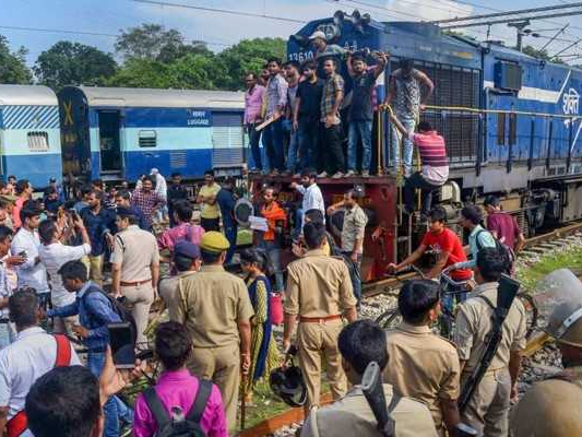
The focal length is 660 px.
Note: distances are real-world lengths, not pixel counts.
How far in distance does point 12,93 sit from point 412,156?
1407 cm

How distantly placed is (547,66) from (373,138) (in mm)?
6750

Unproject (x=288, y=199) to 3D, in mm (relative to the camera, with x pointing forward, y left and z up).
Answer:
(10532, 36, 306)

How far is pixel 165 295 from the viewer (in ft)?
16.2

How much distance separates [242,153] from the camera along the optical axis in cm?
2400

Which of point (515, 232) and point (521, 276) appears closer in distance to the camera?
point (515, 232)

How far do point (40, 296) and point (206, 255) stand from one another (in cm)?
303

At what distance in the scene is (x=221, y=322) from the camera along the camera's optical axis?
460cm

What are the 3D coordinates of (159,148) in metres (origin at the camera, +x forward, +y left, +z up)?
(21.68, 4.34, 2.33)

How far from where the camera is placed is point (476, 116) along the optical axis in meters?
12.2

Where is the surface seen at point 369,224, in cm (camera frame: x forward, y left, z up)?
(970, -116, -9)

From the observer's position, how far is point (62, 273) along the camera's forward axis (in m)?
4.97

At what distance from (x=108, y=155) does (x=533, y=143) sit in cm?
1357

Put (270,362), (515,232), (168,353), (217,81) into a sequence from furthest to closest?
1. (217,81)
2. (515,232)
3. (270,362)
4. (168,353)

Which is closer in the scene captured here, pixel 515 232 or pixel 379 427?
pixel 379 427

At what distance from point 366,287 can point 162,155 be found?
13.7 metres

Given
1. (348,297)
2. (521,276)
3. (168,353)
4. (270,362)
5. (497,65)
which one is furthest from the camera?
(497,65)

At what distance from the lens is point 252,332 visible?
5.63m

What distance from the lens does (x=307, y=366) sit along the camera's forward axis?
5062mm

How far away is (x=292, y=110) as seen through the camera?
1046 centimetres

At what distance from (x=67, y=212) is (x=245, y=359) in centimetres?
534

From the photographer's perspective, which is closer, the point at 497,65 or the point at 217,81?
the point at 497,65

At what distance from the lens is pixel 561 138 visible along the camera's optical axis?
1539cm
